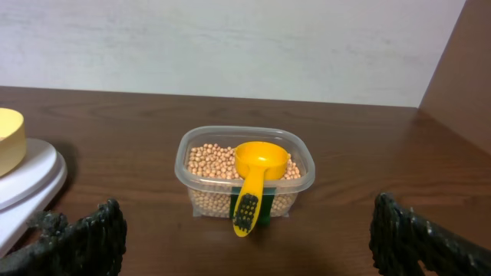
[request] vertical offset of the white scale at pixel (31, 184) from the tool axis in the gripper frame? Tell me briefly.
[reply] The gripper should go 0.092 m down.
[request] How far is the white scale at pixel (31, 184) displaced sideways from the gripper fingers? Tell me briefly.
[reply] 0.237 m left to line up with the white scale.
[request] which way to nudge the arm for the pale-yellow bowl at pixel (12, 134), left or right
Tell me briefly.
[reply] Should be left.
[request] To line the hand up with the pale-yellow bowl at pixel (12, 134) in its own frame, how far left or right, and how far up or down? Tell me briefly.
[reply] Move 0.252 m left and 0.038 m down.
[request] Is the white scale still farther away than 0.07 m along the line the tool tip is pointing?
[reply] Yes
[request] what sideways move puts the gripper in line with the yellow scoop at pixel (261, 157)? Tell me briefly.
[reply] Maybe 0.022 m right.
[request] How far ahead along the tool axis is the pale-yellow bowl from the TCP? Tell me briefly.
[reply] That'd be 0.171 m.
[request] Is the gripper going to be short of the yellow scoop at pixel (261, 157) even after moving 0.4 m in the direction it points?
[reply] No
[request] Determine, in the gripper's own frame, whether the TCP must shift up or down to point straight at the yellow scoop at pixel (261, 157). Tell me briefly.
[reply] Move down.
